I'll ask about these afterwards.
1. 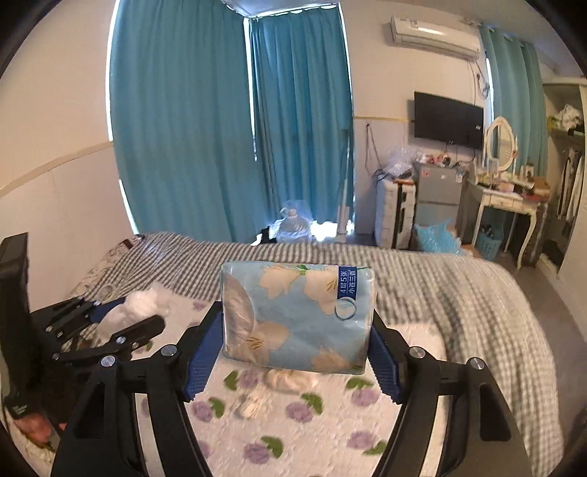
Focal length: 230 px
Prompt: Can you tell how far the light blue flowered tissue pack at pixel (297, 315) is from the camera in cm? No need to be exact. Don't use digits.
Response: Ten centimetres

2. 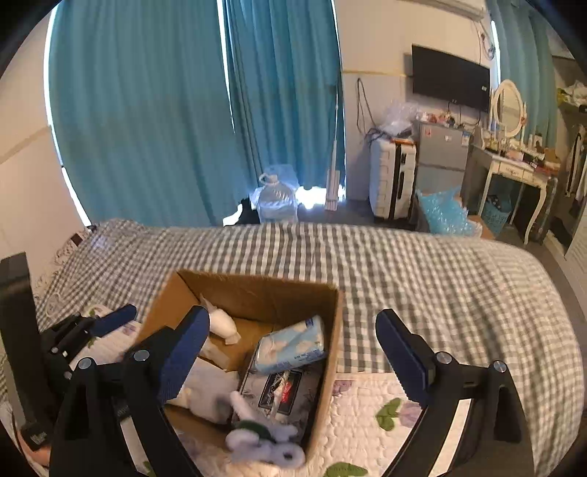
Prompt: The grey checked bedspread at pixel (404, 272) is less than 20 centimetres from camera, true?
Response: No

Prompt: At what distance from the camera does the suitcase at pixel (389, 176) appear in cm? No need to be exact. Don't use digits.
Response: One hundred thirty-nine centimetres

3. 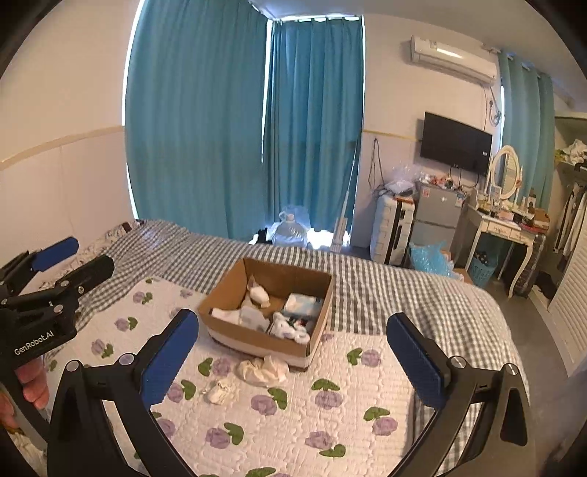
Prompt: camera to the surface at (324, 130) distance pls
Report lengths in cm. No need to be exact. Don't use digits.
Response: One hundred ninety-five centimetres

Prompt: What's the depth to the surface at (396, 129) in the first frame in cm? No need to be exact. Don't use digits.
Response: One hundred sixty-eight centimetres

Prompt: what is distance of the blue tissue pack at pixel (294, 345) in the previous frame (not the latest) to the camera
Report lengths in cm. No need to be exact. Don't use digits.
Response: Twenty-one centimetres

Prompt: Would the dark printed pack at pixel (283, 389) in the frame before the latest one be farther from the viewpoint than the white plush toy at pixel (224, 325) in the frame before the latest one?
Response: No

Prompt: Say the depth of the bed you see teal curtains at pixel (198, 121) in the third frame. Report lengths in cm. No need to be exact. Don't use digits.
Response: One hundred nineteen centimetres

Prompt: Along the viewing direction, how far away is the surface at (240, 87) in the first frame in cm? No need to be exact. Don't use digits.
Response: One hundred fifty-nine centimetres

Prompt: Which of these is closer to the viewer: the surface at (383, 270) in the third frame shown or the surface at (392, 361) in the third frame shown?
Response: The surface at (392, 361) in the third frame shown

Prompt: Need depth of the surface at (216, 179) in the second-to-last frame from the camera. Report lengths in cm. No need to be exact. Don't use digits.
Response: One hundred fifty-nine centimetres

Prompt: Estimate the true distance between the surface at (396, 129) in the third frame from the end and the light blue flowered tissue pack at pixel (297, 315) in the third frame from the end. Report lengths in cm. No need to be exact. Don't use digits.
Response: Two hundred twelve centimetres

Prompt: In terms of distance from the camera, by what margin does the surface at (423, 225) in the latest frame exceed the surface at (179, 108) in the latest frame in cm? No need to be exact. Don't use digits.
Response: Fifty-eight centimetres

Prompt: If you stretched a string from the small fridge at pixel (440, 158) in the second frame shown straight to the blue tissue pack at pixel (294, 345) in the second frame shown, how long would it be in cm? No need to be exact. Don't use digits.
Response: One hundred fifty-nine centimetres

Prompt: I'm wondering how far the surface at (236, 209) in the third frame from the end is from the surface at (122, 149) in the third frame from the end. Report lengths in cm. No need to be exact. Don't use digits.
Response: One hundred eleven centimetres

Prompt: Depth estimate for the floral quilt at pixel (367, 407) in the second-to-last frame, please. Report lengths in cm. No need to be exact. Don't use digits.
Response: Twenty-one centimetres

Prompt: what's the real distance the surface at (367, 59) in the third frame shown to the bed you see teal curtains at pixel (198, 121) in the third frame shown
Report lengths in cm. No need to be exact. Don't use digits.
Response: One hundred sixty-one centimetres

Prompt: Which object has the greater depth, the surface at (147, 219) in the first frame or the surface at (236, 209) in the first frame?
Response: The surface at (236, 209) in the first frame

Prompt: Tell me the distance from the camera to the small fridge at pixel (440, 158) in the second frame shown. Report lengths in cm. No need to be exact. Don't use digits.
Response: One hundred twenty-two centimetres

